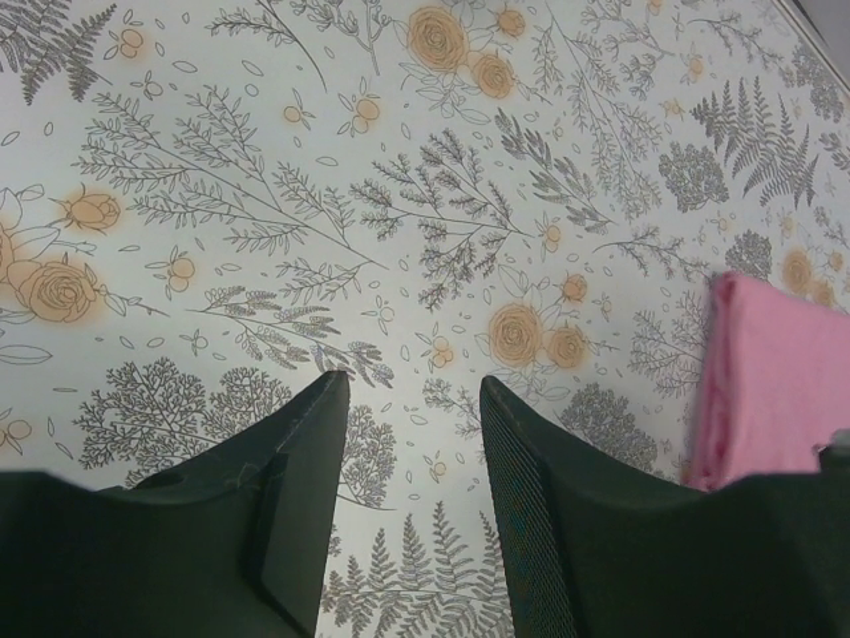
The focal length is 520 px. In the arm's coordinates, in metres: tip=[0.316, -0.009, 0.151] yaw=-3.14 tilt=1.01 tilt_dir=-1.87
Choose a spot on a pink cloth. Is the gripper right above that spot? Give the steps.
Pink cloth: at (774, 398)
Going straight down, the gripper lands at: (303, 372)
Error right in the picture ≈ 0.360 m
Error up in the picture ≈ -0.022 m
Picture right, in the arm's axes = (cos(yaw), sin(yaw)) = (cos(-3.14), sin(-3.14)) = (-1.000, -0.002)
Picture up, in the arm's axes = (-sin(yaw), cos(yaw)) = (0.002, -1.000)
Move = error right × picture right + error up × picture up = 0.360 × (-1.000, -0.002) + (-0.022) × (0.002, -1.000) = (-0.360, 0.021) m
New position = tip + move = (0.316, -0.009) + (-0.360, 0.021) = (-0.044, 0.012) m
Distance to move = √((-0.360)² + 0.021²) = 0.361 m
Lined up (within 0.02 m)? 0.361 ≥ 0.02, so no
